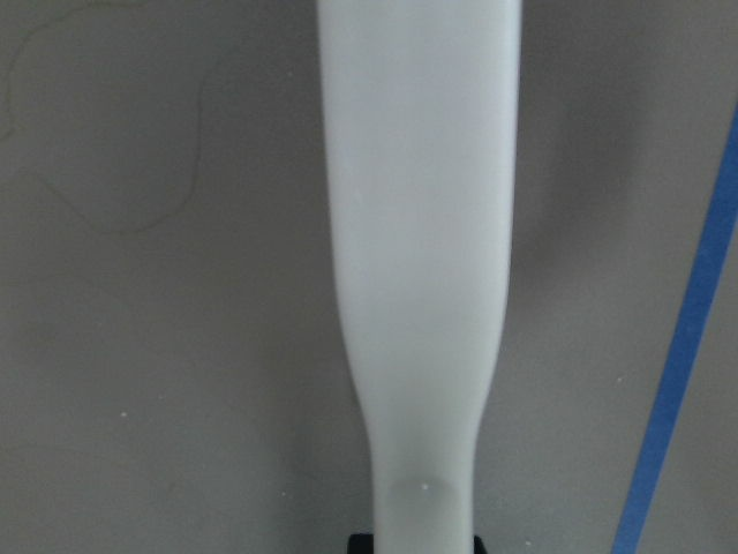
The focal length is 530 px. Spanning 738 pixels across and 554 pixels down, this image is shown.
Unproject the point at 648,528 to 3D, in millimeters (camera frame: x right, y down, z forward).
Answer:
(115, 104, 220)

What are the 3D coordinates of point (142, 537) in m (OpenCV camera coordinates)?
(-0.098, 0.113, 0.229)

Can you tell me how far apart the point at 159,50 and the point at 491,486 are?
19.5 centimetres

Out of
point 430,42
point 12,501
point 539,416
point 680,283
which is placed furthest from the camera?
point 12,501

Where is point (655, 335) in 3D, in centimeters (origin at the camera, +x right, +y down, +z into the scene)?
(10.0, 2.1, 18.7)

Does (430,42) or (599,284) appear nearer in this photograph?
(430,42)

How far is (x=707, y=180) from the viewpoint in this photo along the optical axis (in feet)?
0.544

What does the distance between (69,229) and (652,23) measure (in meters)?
0.190

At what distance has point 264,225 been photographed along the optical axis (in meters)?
0.175

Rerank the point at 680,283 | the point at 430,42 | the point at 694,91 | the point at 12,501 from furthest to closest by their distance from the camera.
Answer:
the point at 12,501 → the point at 680,283 → the point at 694,91 → the point at 430,42

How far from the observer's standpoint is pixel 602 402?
0.648 ft

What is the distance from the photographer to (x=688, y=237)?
0.567 ft

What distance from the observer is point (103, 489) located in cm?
22.0

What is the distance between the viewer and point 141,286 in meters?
0.184

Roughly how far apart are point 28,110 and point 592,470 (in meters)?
0.235

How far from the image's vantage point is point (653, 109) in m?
0.158

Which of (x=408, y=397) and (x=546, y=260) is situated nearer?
(x=408, y=397)

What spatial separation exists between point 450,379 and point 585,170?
85mm

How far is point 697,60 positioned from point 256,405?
184 mm

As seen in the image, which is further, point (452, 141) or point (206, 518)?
point (206, 518)

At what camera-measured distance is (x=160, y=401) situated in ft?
0.664

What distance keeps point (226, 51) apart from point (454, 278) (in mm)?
97

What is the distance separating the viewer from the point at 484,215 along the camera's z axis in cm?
12.2
